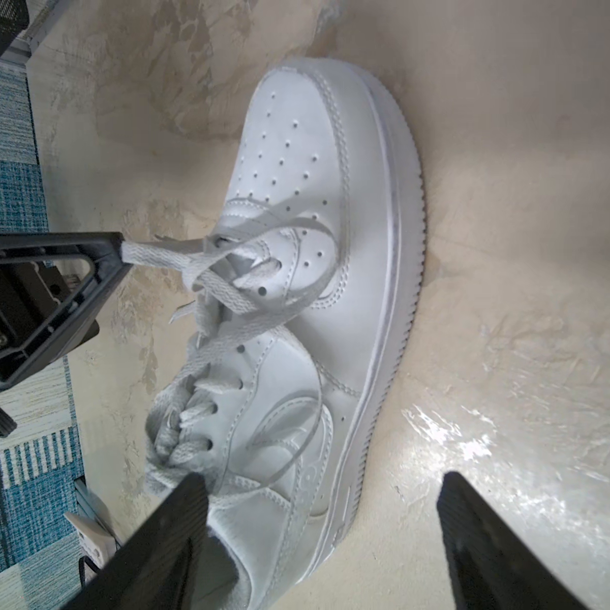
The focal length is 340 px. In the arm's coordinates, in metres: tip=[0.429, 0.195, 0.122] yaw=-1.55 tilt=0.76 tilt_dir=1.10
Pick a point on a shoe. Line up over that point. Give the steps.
Shoe: at (302, 274)
Spot straight below the gripper: (449, 385)
Error right in the picture ≈ -0.044 m
Error up in the picture ≈ 0.054 m
Picture right, in the arm's axes = (cos(yaw), sin(yaw)) = (cos(-1.55), sin(-1.55)) = (0.021, -1.000)
Picture up, in the arm's axes = (-sin(yaw), cos(yaw)) = (1.000, 0.021)
Move = error right × picture right + error up × picture up = -0.044 × (0.021, -1.000) + 0.054 × (1.000, 0.021) = (0.053, 0.045) m
Goal = tip + move = (0.429, 0.195) + (0.053, 0.045) = (0.482, 0.240) m
Distance to move = √(0.053² + 0.045²) = 0.070 m
Already lined up (within 0.02 m)? 0.070 ≥ 0.02, so no
